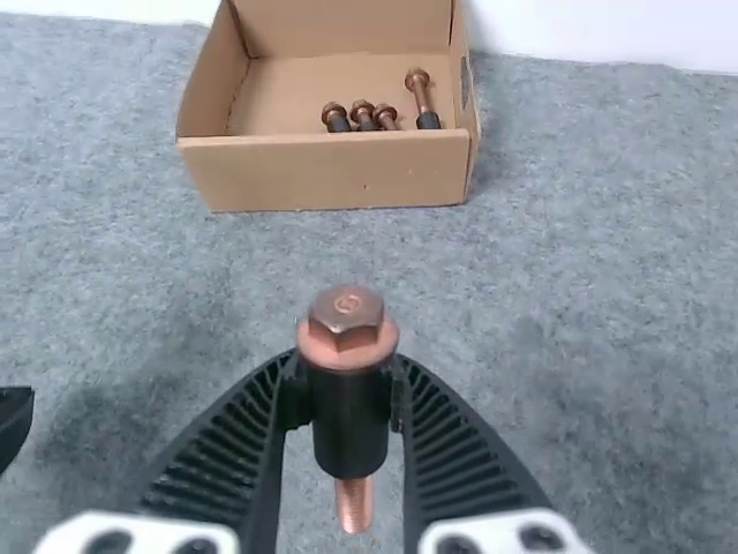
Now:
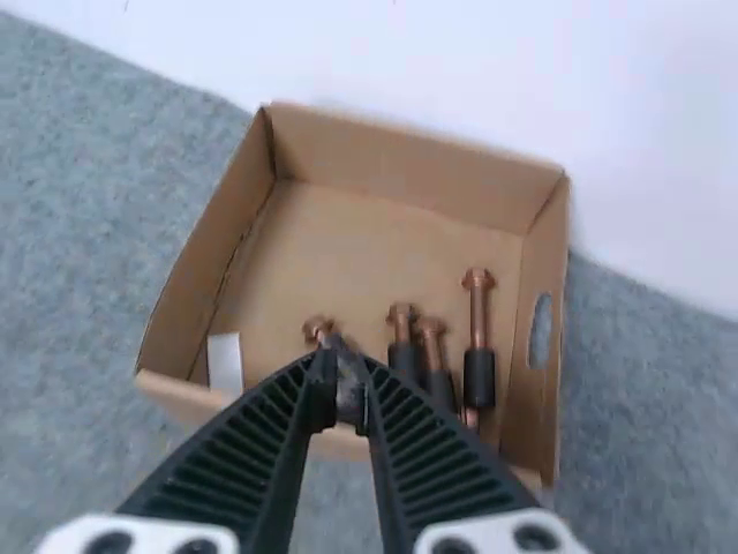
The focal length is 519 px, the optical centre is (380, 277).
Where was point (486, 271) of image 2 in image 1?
[421, 71]
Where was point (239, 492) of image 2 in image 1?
on the gripper
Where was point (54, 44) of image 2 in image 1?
[65, 24]
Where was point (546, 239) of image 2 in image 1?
[457, 30]
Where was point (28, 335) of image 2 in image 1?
[96, 187]
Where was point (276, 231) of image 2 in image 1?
[258, 90]
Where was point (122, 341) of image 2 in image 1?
[164, 176]
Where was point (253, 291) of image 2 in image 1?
[250, 127]
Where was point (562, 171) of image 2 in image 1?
out of view
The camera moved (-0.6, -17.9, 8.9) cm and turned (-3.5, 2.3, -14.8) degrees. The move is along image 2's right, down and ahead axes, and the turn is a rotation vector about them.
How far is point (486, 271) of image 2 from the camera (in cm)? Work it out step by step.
Match in image 1: (421, 71)
Lens distortion: small
Corrected for the turn = (421, 71) rotated by (3.5, -2.3, 14.8) degrees = (458, 50)
Disparity in y = 50 - 271 = -221 px
Pixels from centre = 50 - 277 = -227 px
Depth = (focal length * move down - pixels from centre * move ahead) / disparity = (519 * (-17.9) - (-227) * 8.9) / (-221) = (-9290.1 - (-2020.3)) / (-221) = -7269.8 / (-221) = 32.9 cm
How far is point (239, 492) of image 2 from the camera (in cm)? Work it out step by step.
Match in image 1: it moves with the camera, so can't triangulate
Estimated depth ≈ 8.6 cm
